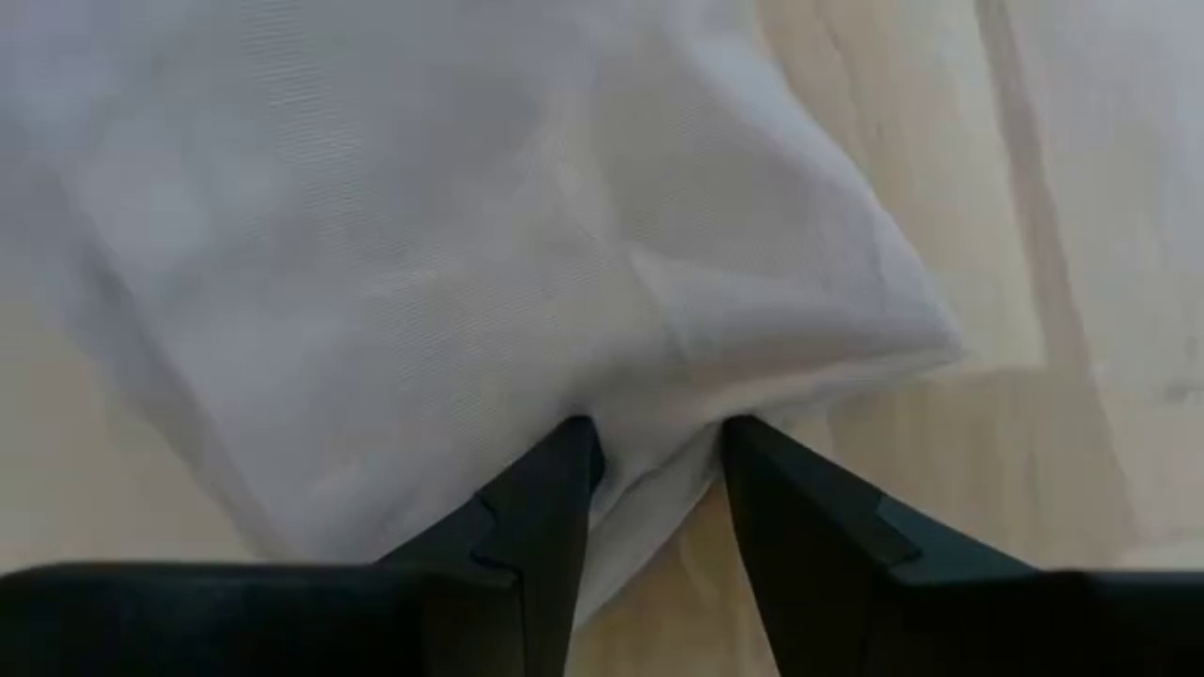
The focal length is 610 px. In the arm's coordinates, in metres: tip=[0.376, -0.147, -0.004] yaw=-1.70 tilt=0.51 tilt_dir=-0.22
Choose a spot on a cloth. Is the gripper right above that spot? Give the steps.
Cloth: pixel (403, 228)
Going straight down, the gripper lands at: (661, 450)
Error right in the image ≈ -0.049 m
Error up in the image ≈ 0.042 m
Image right, in the arm's axes = (cos(yaw), sin(yaw)) = (cos(-1.70), sin(-1.70)) = (-0.129, -0.992)
Image up, in the arm's axes = (-sin(yaw), cos(yaw)) = (0.992, -0.129)
Move = error right · image right + error up · image up = -0.049 · (-0.129, -0.992) + 0.042 · (0.992, -0.129) = (0.048, 0.043) m
Goal = tip + move = (0.376, -0.147) + (0.048, 0.043) = (0.424, -0.104) m
Length of the move = √(0.048² + 0.043²) = 0.064 m
Lined up (within 0.02 m)? 0.064 ≥ 0.02, so no
